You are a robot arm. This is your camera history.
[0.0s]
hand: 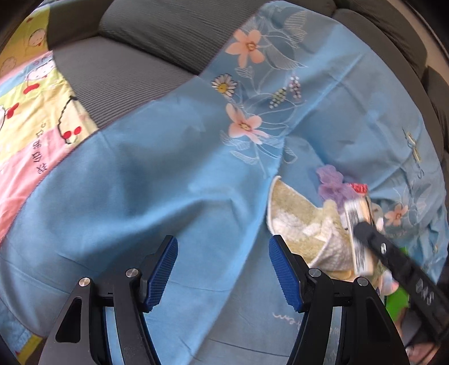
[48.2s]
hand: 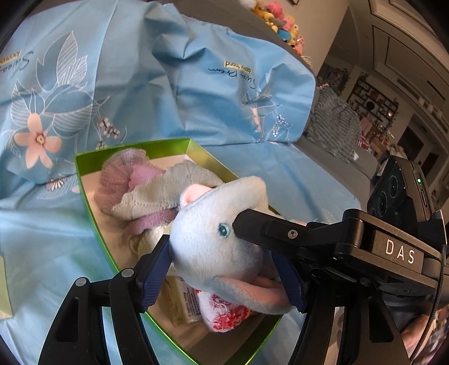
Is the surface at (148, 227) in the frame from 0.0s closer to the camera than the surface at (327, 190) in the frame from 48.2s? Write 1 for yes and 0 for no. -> 1
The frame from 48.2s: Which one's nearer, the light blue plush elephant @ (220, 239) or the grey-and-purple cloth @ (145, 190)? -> light blue plush elephant
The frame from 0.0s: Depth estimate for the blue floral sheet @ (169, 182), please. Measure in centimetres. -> 19.0
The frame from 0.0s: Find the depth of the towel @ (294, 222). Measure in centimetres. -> 22.2
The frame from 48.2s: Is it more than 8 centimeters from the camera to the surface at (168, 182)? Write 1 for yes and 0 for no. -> 1
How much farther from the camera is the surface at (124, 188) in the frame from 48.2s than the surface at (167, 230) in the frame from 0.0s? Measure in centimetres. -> 4.1
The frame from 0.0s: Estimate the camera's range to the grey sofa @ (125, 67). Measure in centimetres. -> 26.5
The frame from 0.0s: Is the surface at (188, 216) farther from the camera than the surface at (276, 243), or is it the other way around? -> surface at (188, 216)
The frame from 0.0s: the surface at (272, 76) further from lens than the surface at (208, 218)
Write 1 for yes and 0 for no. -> 1
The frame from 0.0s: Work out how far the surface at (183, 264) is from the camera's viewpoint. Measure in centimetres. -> 14.8
